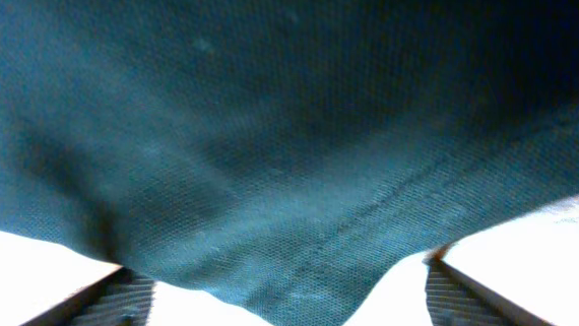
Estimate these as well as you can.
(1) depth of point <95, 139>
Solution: 0.071 m.
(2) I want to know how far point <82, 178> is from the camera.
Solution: 0.080 m.
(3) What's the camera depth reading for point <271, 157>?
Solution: 0.068 m.
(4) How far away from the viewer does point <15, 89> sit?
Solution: 0.063 m.
